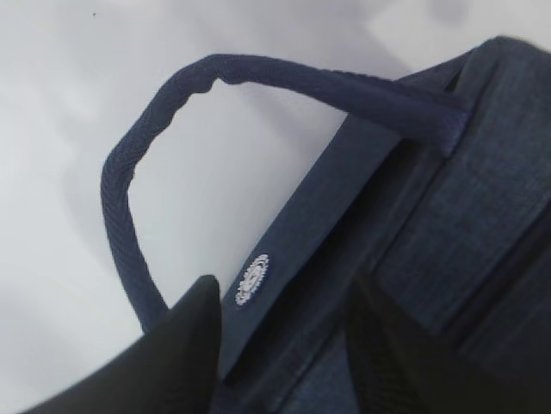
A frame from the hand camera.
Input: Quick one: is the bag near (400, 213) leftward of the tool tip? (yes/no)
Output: No
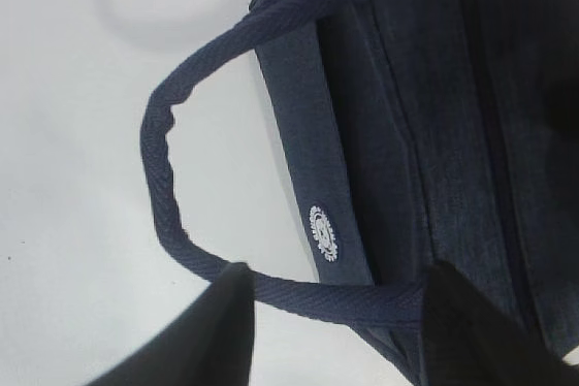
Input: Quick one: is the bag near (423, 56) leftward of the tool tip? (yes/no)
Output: No
